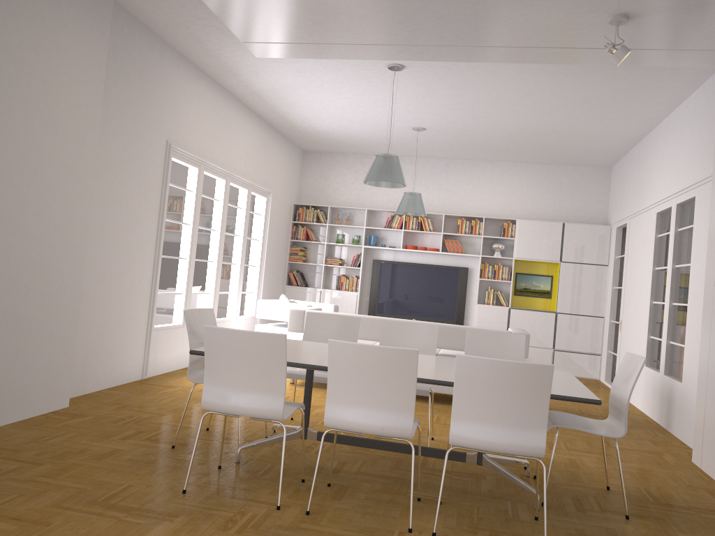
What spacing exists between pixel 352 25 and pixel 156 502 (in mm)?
3821

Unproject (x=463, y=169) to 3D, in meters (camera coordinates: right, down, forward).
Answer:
(1.86, -1.50, 10.82)

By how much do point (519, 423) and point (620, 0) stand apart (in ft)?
9.89

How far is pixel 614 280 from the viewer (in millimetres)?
9534

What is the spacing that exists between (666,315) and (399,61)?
156 inches

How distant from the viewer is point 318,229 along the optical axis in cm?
1118

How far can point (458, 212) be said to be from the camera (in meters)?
10.8

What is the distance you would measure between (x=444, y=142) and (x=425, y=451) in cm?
646

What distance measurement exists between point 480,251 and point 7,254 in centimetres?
780

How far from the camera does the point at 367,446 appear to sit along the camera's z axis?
13.6 feet

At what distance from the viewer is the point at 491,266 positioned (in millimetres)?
10315

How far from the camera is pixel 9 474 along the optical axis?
11.2 feet

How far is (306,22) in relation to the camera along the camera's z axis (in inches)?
202

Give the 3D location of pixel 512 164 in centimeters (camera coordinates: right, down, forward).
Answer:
(267, -156, 1068)

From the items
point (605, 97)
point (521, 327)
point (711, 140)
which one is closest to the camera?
point (711, 140)

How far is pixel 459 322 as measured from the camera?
1053cm

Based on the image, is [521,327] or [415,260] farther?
[415,260]

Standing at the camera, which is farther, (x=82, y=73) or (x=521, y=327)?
(x=521, y=327)

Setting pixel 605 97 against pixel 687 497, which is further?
pixel 605 97

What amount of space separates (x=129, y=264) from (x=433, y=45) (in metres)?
3.53

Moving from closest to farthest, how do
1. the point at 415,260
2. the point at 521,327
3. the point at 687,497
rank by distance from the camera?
the point at 687,497 < the point at 521,327 < the point at 415,260

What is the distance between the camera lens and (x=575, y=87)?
661cm

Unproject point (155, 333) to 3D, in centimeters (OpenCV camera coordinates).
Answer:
(-217, 85, 665)
